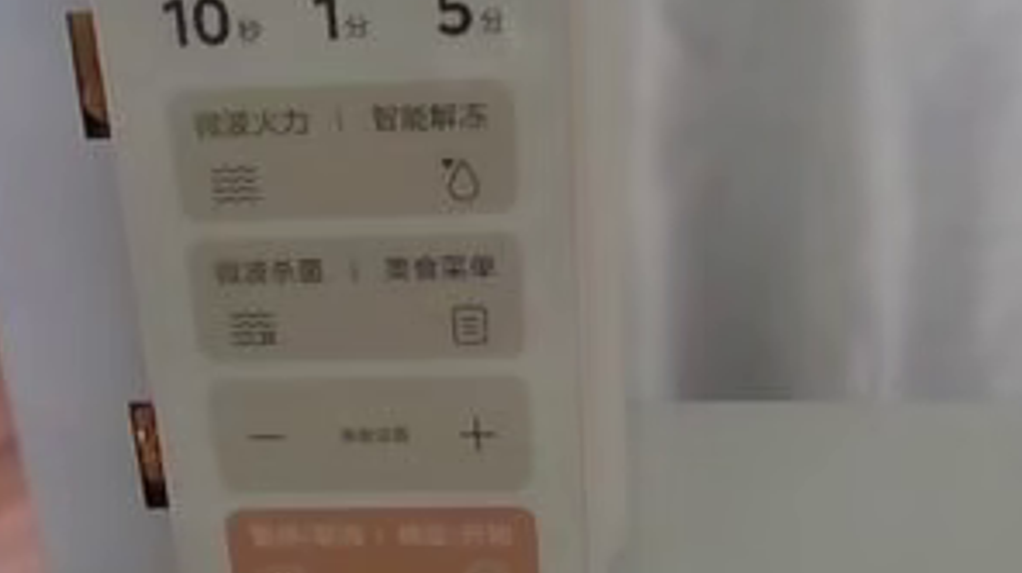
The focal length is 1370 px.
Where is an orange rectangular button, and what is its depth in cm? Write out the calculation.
Location: (312, 564)
Edges: (233, 560), (536, 560)
Size in the image = 536 - 233 = 303 px
Actual size ≈ 5.8 cm
Depth = focal length * actual size / size in the image = 1370 * 5.8 / 303 = 26.2 cm
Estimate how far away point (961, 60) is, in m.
0.556
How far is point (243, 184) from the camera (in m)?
0.232
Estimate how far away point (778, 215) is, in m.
0.587
